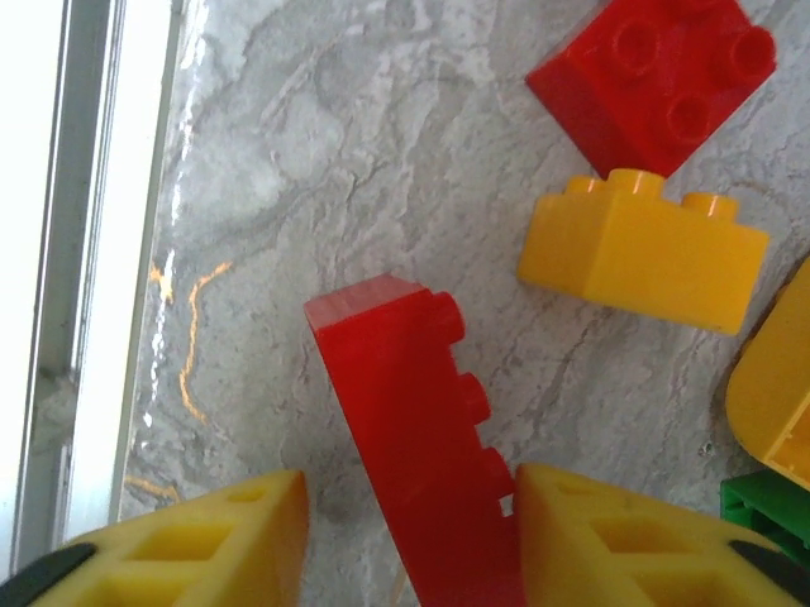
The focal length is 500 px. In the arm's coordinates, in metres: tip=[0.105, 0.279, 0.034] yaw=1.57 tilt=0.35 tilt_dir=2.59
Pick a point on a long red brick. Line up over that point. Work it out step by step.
Long red brick: at (405, 417)
Spot straight below the gripper: (412, 491)
Error right in the picture ≈ -0.003 m
Error up in the picture ≈ 0.018 m
Picture right, in the arm's axes = (cos(yaw), sin(yaw)) = (cos(1.57), sin(1.57)) = (0.001, 1.000)
Picture up, in the arm's axes = (-sin(yaw), cos(yaw)) = (-1.000, 0.001)
Move = error right × picture right + error up × picture up = -0.003 × (0.001, 1.000) + 0.018 × (-1.000, 0.001) = (-0.018, -0.003) m
Target = tip + move = (0.105, 0.279) + (-0.018, -0.003) = (0.087, 0.276) m
Distance to move = √((-0.018)² + (-0.003)²) = 0.018 m
Lined up before the move (within 0.02 m)? 0.018 < 0.02, so yes
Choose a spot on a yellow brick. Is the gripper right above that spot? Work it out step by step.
Yellow brick: at (641, 247)
Spot straight below the gripper: (412, 491)
Error right in the picture ≈ 0.040 m
Error up in the picture ≈ 0.045 m
Picture right, in the arm's axes = (cos(yaw), sin(yaw)) = (cos(1.57), sin(1.57)) = (0.001, 1.000)
Picture up, in the arm's axes = (-sin(yaw), cos(yaw)) = (-1.000, 0.001)
Move = error right × picture right + error up × picture up = 0.040 × (0.001, 1.000) + 0.045 × (-1.000, 0.001) = (-0.045, 0.040) m
Target = tip + move = (0.105, 0.279) + (-0.045, 0.040) = (0.060, 0.319) m
Distance to move = √((-0.045)² + 0.040²) = 0.060 m
Lined up (within 0.02 m)? 0.060 ≥ 0.02, so no
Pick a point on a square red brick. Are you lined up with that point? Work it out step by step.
Square red brick: at (652, 76)
Spot straight below the gripper: (412, 491)
Error right in the picture ≈ 0.046 m
Error up in the picture ≈ 0.076 m
Picture right, in the arm's axes = (cos(yaw), sin(yaw)) = (cos(1.57), sin(1.57)) = (0.001, 1.000)
Picture up, in the arm's axes = (-sin(yaw), cos(yaw)) = (-1.000, 0.001)
Move = error right × picture right + error up × picture up = 0.046 × (0.001, 1.000) + 0.076 × (-1.000, 0.001) = (-0.076, 0.046) m
Target = tip + move = (0.105, 0.279) + (-0.076, 0.046) = (0.029, 0.325) m
Distance to move = √((-0.076)² + 0.046²) = 0.089 m
Lined up (within 0.02 m)? 0.089 ≥ 0.02, so no
